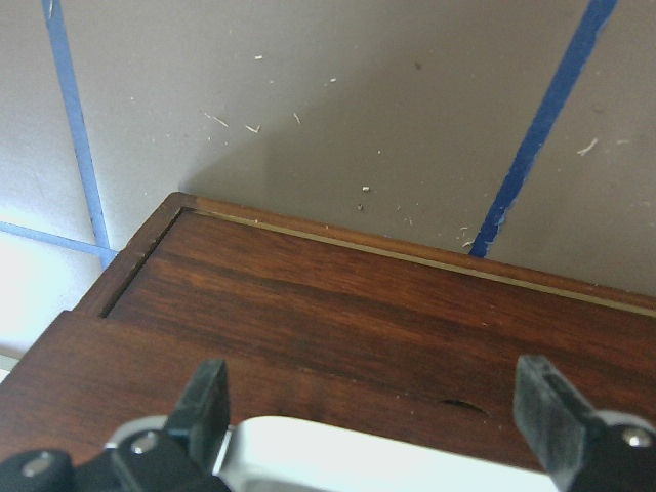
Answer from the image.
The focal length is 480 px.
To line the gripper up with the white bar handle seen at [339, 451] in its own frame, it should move 1.0 cm left and 4.2 cm down.
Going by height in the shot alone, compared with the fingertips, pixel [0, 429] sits lower.
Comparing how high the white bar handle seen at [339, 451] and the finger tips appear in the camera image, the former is lower.
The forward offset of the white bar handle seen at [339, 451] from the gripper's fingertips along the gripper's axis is 1.1 cm.
